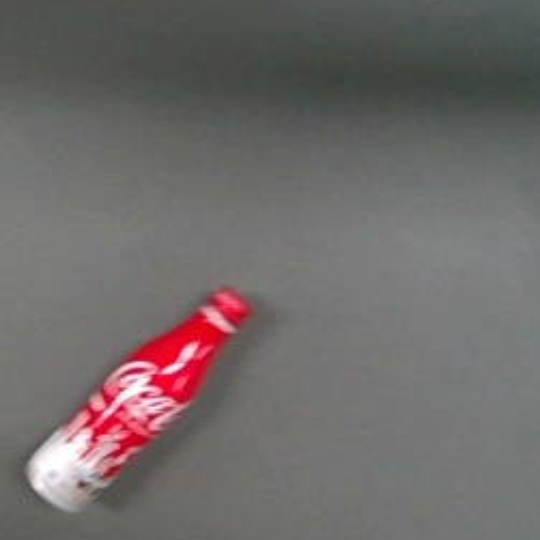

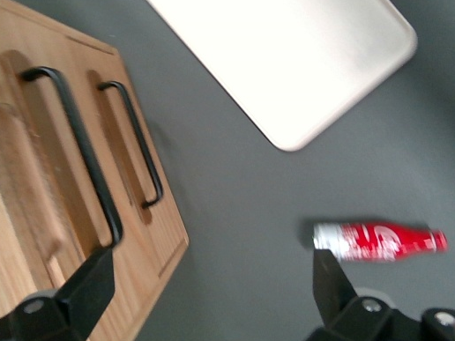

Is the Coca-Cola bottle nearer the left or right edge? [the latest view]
right
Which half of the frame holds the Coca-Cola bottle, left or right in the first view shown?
left
